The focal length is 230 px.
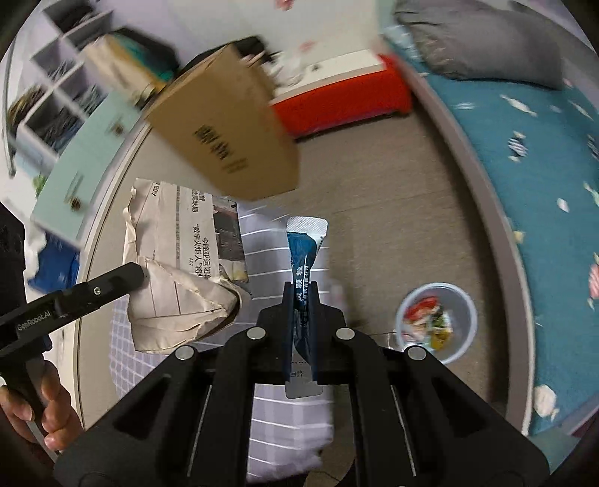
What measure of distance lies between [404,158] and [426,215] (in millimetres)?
368

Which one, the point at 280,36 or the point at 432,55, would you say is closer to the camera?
the point at 432,55

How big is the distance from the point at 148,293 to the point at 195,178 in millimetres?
1176

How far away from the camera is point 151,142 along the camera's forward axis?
34.38 inches

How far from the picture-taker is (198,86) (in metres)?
0.701

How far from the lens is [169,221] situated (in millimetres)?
167

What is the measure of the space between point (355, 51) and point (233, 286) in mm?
1582

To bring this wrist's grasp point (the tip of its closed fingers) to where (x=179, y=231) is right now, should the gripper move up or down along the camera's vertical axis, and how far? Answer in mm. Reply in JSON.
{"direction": "up", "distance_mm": 36}

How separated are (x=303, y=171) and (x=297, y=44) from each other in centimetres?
85.3

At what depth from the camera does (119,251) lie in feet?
2.232

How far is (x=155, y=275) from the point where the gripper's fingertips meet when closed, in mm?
110

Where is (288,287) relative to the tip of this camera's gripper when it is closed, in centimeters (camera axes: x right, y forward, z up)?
(-0.8, -1.6, 0.9)

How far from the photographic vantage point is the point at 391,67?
0.976 metres

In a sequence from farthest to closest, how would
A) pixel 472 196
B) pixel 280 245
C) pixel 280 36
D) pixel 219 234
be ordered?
1. pixel 280 36
2. pixel 472 196
3. pixel 280 245
4. pixel 219 234

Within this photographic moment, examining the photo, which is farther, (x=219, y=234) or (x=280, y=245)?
(x=280, y=245)

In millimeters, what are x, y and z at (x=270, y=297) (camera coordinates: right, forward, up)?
(-38, 279, -82)

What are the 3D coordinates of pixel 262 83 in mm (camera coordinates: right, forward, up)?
(-212, 1073, 814)

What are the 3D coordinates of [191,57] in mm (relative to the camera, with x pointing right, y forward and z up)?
(-705, 1039, 1114)

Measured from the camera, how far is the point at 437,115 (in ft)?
2.467

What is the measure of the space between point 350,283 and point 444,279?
40.4 cm

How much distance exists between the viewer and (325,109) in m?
1.193

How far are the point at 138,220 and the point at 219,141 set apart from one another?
967 mm

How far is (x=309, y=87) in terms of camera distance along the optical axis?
1.108m

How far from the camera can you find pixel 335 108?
118.5 cm

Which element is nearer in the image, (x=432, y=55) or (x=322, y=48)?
(x=432, y=55)

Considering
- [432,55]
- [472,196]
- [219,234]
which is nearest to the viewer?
[219,234]

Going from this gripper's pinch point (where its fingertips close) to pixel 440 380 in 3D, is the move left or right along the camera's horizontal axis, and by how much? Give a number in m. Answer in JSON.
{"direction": "right", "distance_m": 0.042}
